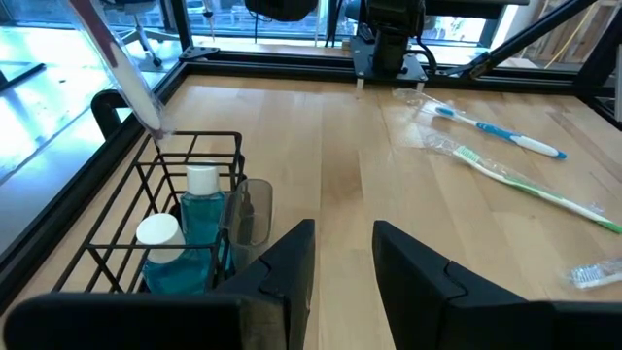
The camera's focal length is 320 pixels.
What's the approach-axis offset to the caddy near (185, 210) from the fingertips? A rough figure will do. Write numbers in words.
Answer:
One hundred fifteen millimetres.
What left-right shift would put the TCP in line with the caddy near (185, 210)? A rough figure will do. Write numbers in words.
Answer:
One hundred seven millimetres left.
